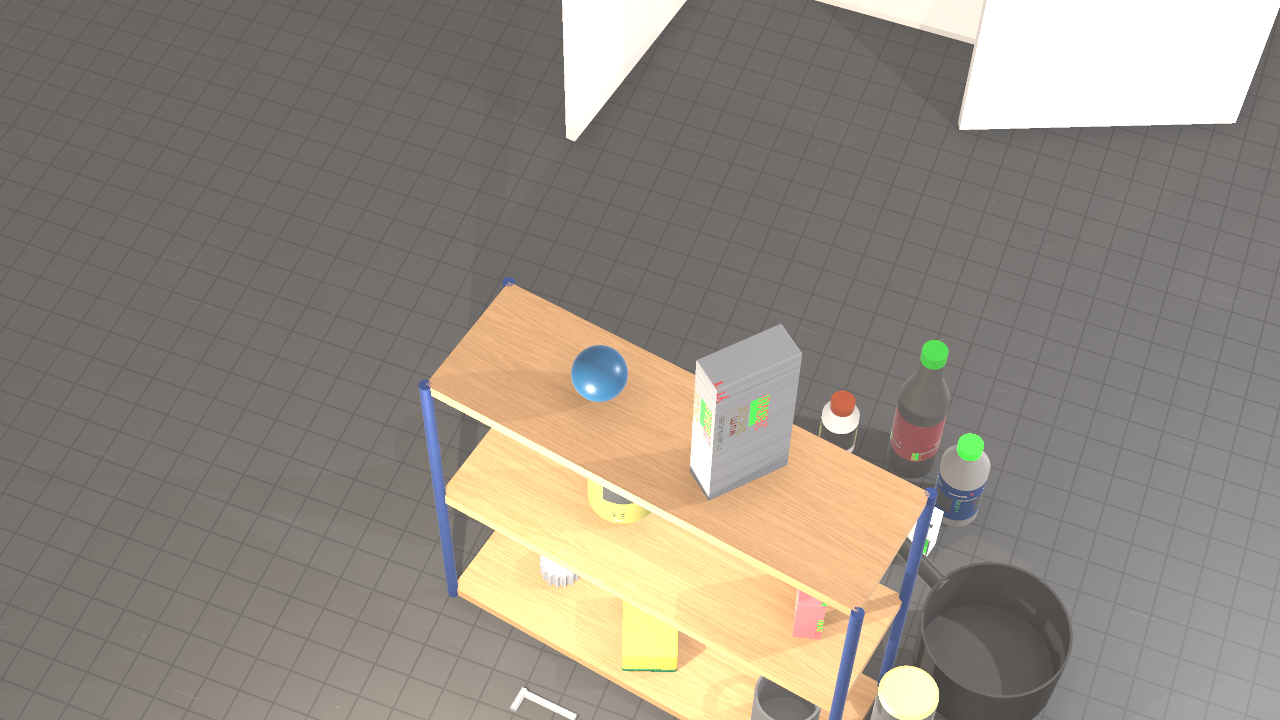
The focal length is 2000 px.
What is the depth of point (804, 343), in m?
2.577
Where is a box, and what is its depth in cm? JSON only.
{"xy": [744, 411], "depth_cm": 183.0}
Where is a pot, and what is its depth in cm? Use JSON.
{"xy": [990, 639], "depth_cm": 233.1}
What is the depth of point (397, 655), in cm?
231.6
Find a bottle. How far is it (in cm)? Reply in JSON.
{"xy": [920, 415], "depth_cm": 234.8}
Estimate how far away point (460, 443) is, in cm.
248.4
